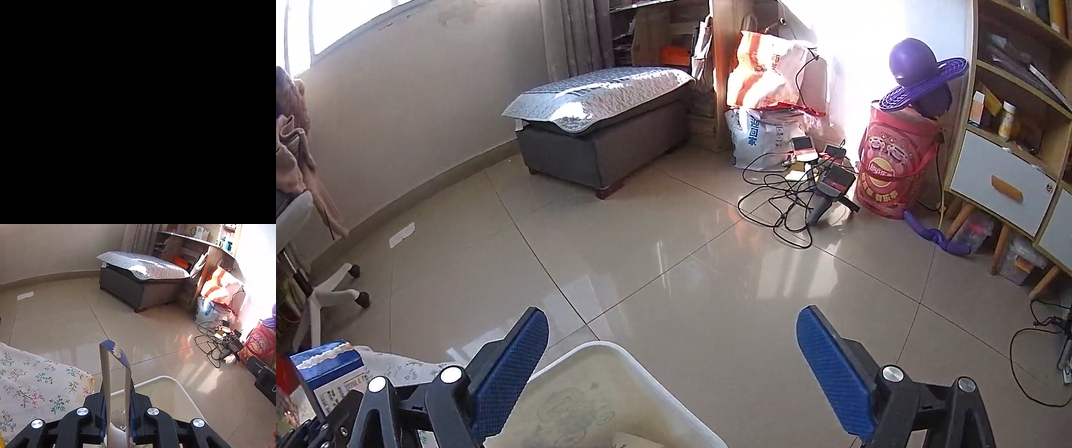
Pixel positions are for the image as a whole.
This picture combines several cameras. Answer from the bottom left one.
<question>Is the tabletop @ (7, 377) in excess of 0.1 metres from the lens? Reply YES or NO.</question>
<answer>YES.</answer>
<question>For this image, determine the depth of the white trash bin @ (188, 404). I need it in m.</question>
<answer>0.318</answer>
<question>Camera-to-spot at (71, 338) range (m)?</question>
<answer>0.765</answer>
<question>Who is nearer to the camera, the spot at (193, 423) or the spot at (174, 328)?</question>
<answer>spot at (193, 423)</answer>
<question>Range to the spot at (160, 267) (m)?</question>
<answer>0.991</answer>
